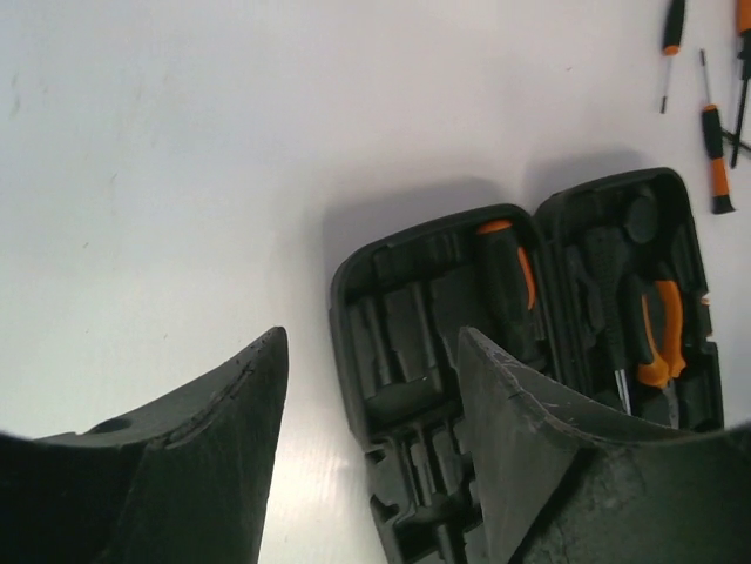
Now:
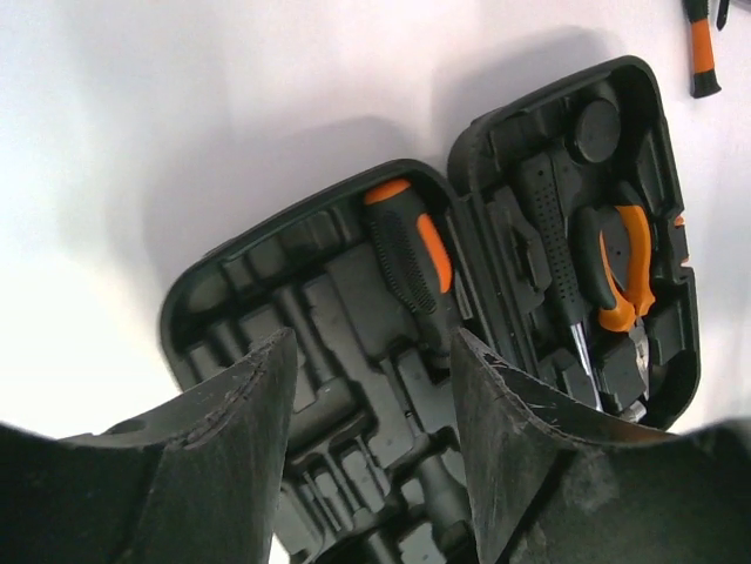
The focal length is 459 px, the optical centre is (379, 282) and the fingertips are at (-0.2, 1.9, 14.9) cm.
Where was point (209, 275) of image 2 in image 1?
[361, 263]
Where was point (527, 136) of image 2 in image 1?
[589, 214]
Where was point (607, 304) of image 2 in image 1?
[645, 359]
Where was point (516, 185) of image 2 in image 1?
[582, 245]
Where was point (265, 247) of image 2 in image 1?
[401, 252]
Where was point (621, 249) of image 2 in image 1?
[658, 314]
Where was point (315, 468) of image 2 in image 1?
[411, 437]
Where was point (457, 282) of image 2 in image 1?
[537, 307]
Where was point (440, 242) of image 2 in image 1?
[529, 271]
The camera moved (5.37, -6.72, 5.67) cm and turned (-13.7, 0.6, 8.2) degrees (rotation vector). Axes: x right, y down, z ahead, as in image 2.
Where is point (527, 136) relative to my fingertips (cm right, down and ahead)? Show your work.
Match in image 1: (589, 214)
Lens distortion: small
Without the rotation = (589, 214) rotated by (13.7, -0.6, -8.2) degrees = (578, 64)
Shift in y = 64 − 136 = -72 px
Pixels from centre = 64 − 282 = -218 px
Depth = (focal length × move down − pixels from centre × move ahead) ÷ shift = (459 × (-6.72) − (-218) × 5.67) ÷ (-72) = (-3084.48 − (-1236.06)) ÷ (-72) = -1848.42 ÷ (-72) = 25.7 cm
Right of the camera ≈ 8.4 cm
Down from the camera ≈ -8.2 cm
From the fingertips = (right, down, depth) − fingertips = (8.4, -8.2, 25.7) − (-0.2, 1.9, 14.9) = (8.6, -10.1, 10.8) cm
Would closing now pinch that exact spot? no
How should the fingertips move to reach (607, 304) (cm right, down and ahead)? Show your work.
Match in image 1: (645, 359)
Lens distortion: small
Without the rotation = (645, 359) rotated by (13.7, -0.6, -8.2) degrees = (639, 211)
Shift in y = 211 − 304 = -93 px
Pixels from centre = 211 − 282 = -71 px
Depth = (focal length × move down − pixels from centre × move ahead) ÷ shift = (459 × (-6.72) − (-71) × 5.67) ÷ (-93) = (-3084.48 − (-402.57)) ÷ (-93) = -2681.91 ÷ (-93) = 28.8 cm
Right of the camera ≈ 14.5 cm
Down from the camera ≈ 1.4 cm
From the fingertips = (right, down, depth) − fingertips = (14.5, 1.4, 28.8) − (-0.2, 1.9, 14.9) = (14.7, -0.5, 13.9) cm
Would closing now pinch that exact spot? no
